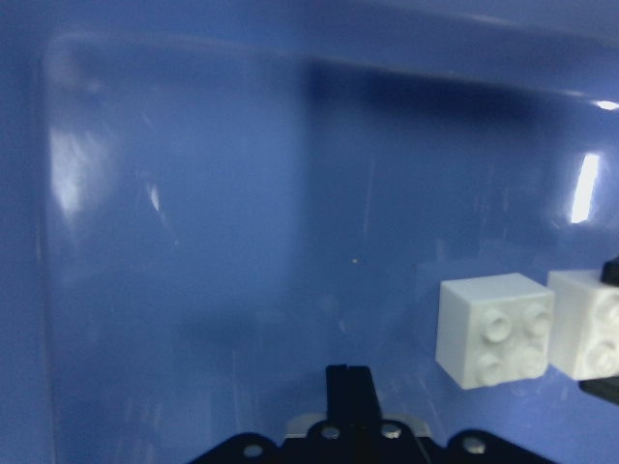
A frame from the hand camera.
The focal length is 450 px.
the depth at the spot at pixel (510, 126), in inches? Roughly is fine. ~6 in
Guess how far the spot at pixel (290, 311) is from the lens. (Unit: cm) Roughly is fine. ~15 cm
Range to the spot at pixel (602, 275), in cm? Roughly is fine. ~15 cm
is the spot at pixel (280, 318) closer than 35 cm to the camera yep
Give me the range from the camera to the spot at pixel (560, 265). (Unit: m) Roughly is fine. ~0.17 m
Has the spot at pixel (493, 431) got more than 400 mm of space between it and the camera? nope
